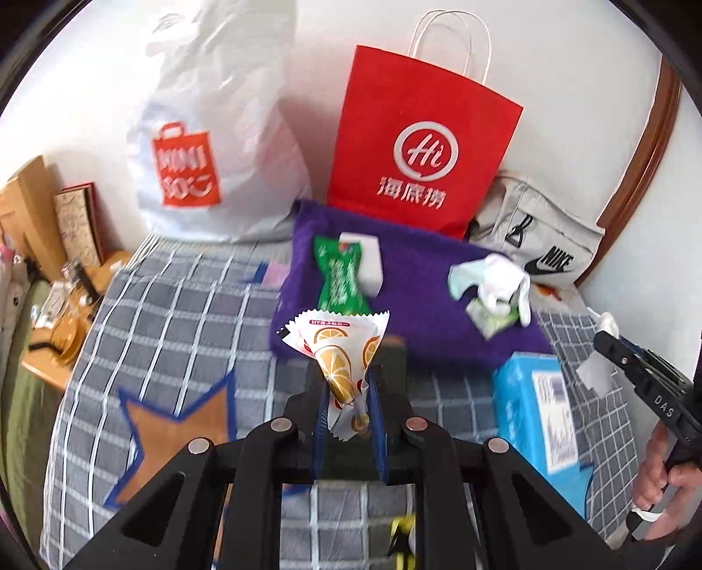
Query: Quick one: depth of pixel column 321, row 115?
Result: 0.339 meters.
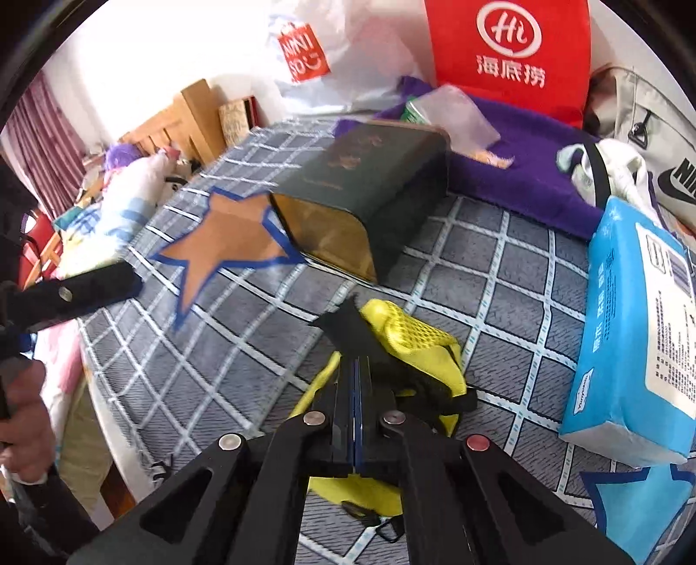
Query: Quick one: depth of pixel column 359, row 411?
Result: 0.084 meters.
